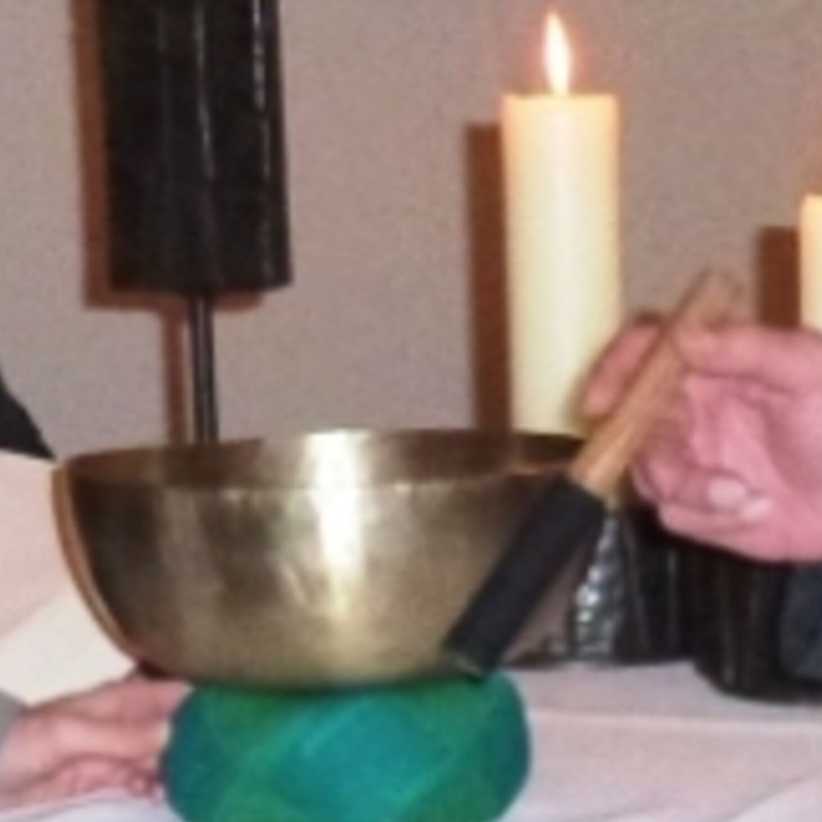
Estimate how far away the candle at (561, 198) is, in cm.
56.5
